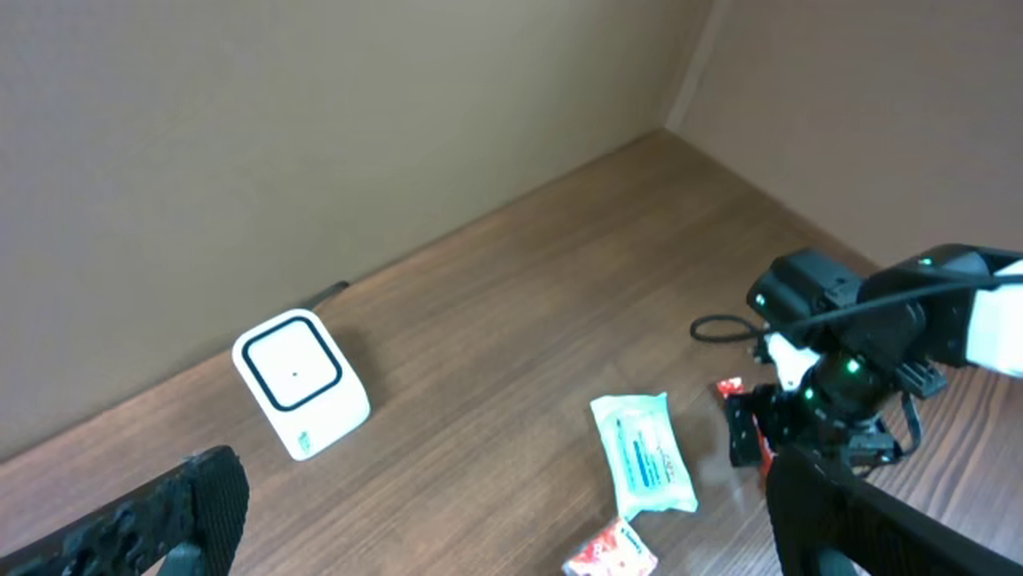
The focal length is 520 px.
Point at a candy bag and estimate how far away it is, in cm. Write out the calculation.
Pixel: (633, 424)
Edge pixels: (629, 395), (659, 511)
Apparent size = sqrt((659 - 629)^2 + (511 - 395)^2) = 120 px
Physical size ≈ 12.3 cm
Distance from the camera = focal length * physical size / apparent size = 520 * 12.3 / 120 = 53.3 cm
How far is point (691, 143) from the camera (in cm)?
95.3
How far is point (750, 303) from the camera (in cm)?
44.3
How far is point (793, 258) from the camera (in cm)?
41.2
